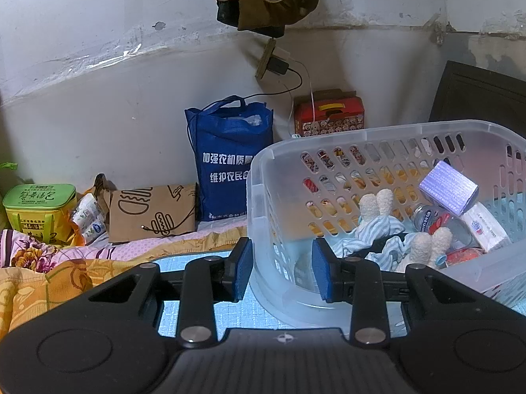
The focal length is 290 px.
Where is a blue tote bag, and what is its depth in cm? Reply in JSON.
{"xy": [226, 137], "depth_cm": 84.9}
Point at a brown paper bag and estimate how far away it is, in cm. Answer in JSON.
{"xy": [162, 210], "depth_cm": 92.6}
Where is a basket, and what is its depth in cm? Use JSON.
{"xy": [305, 185], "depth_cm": 28.7}
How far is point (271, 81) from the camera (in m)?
0.953
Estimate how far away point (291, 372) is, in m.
0.049
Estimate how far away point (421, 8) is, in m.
1.003
